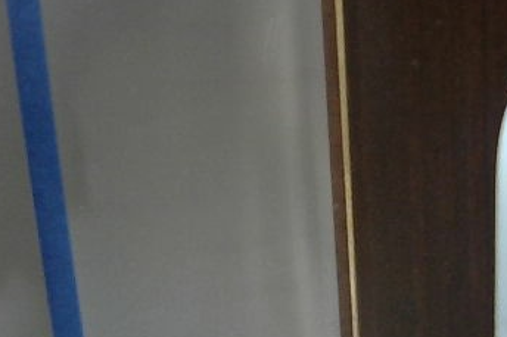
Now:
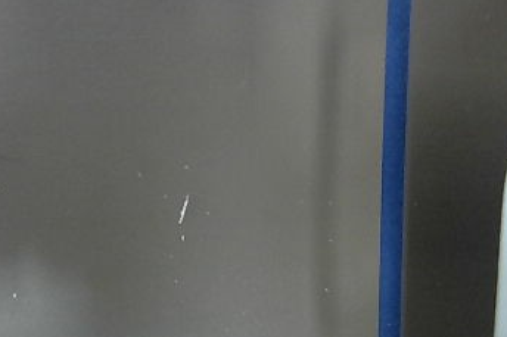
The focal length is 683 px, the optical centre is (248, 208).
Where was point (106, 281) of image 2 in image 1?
out of view
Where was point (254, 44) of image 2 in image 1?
out of view
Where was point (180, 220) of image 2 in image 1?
out of view
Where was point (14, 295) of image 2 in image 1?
out of view
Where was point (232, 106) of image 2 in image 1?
out of view
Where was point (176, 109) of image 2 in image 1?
out of view
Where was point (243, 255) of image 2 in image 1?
out of view
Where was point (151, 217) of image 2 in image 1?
out of view
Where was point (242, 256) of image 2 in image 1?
out of view
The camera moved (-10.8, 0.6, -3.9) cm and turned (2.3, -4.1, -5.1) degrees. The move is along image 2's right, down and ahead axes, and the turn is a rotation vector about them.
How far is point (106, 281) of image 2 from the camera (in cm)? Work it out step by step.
In image 1: out of view, so can't triangulate
Depth by eye ≈ 24.6 cm
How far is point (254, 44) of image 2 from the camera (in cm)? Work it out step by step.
In image 1: out of view, so can't triangulate
Depth by eye ≈ 24.9 cm
